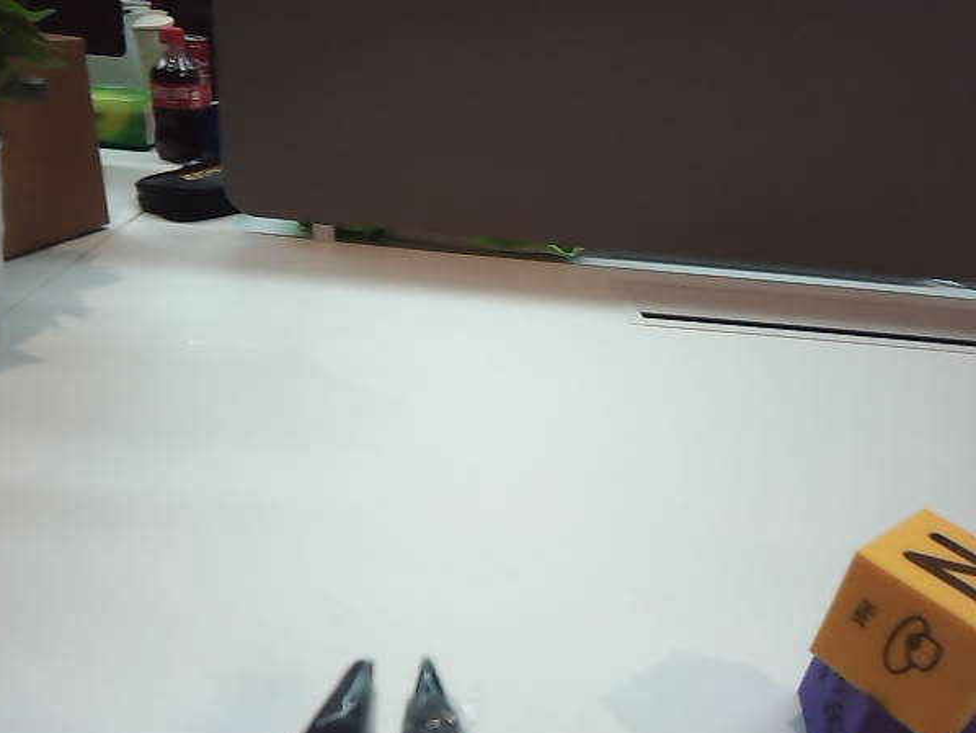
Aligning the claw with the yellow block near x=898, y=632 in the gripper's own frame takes 15 cm to the right and 11 cm down.
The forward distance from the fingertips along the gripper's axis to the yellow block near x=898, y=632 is 12 cm.
